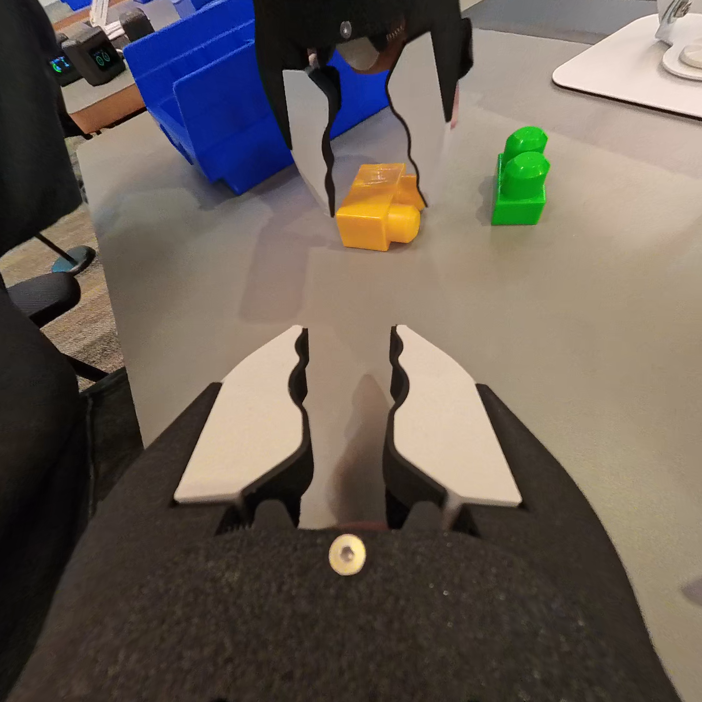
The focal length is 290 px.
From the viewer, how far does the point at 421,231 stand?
0.241m

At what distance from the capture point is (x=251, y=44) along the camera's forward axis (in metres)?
0.240

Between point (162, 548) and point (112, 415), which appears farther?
point (112, 415)

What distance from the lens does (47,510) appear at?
0.742ft

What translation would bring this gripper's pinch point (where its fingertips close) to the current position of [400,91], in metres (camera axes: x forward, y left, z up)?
(0.019, -0.028, 0.134)

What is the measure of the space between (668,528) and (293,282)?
25.2 centimetres

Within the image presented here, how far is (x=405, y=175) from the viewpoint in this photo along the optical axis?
23.4cm

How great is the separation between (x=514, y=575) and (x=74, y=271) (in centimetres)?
225.6

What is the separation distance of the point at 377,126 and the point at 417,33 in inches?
8.55

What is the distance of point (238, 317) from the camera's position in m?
0.235

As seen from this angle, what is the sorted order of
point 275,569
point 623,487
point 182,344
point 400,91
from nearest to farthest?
point 275,569 → point 623,487 → point 400,91 → point 182,344

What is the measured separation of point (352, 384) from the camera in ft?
0.612

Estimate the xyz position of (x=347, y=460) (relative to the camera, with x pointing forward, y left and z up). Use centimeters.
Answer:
(16.4, 0.2, -6.1)

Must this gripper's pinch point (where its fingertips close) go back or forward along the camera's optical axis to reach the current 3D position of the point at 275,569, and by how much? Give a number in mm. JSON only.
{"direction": "back", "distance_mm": 96}

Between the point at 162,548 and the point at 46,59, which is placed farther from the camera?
the point at 46,59

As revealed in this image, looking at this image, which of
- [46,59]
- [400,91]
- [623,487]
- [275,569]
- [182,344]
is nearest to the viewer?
[275,569]

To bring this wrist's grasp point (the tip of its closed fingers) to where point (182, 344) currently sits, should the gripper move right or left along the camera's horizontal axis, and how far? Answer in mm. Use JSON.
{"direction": "left", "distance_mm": 132}

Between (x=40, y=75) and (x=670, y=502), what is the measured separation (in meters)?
0.500

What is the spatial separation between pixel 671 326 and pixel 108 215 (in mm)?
542

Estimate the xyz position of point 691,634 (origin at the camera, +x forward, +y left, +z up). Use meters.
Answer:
(0.108, -0.125, -0.104)

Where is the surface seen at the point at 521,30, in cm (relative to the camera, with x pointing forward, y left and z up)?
(38.1, -22.1, 41.5)

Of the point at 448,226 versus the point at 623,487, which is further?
the point at 448,226

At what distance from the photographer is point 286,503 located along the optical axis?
0.073m

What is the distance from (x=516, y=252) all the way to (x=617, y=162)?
124 mm

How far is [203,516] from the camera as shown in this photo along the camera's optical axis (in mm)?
58

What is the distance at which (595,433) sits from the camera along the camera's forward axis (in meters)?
0.146

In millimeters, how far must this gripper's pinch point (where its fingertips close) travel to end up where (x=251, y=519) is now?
94
